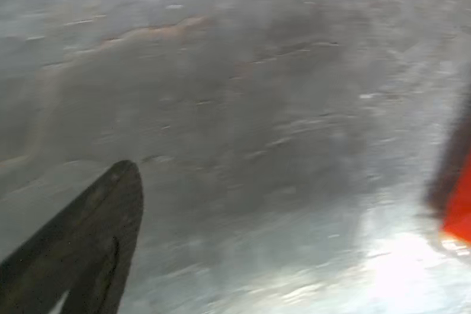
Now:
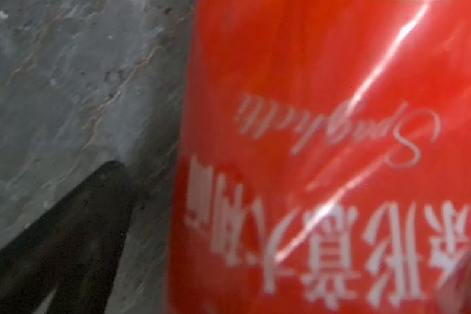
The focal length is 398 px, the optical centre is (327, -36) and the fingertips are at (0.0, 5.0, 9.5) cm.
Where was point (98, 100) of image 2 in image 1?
[452, 35]
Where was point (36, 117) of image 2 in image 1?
[422, 30]
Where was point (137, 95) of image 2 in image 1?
out of view
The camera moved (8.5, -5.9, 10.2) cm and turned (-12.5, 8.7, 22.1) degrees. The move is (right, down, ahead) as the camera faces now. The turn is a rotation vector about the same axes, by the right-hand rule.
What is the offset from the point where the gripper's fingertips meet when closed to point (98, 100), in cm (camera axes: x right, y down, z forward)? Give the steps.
Same point in image 1: (452, 35)
Lens distortion: small
Without the rotation = (452, 35) rotated by (12.5, -8.7, -22.1) degrees = (389, -90)
Parallax in x = 389 − 98 = 291 px
Pixels from centre = 389 − 327 = 62 px
Depth = (focal length × move right − pixels from centre × move ahead) / parallax = (398 × 8.5 − 62 × 10.2) / 291 = (3383 − 632.4) / 291 = 2750.6 / 291 = 9.5 cm
Right of the camera ≈ -5.5 cm
Down from the camera ≈ 3.0 cm
From the fingertips = (right, down, depth) − fingertips = (-5.5, 3.0, 9.5) − (0.0, 5.0, 9.5) = (-5.5, -2.0, 0.0) cm
Between the fingers? no
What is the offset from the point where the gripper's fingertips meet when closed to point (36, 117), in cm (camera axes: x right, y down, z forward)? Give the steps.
Same point in image 1: (422, 30)
Lens distortion: small
Without the rotation = (422, 30) rotated by (12.5, -8.7, -22.1) degrees = (362, -84)
Parallax in x = 362 − 36 = 326 px
Pixels from centre = 362 − 327 = 35 px
Depth = (focal length × move right − pixels from centre × move ahead) / parallax = (398 × 8.5 − 35 × 10.2) / 326 = (3383 − 357) / 326 = 3026 / 326 = 9.3 cm
Right of the camera ≈ -6.8 cm
Down from the camera ≈ 3.3 cm
From the fingertips = (right, down, depth) − fingertips = (-6.8, 3.3, 9.3) − (0.0, 5.0, 9.5) = (-6.8, -1.7, -0.2) cm
Between the fingers? no
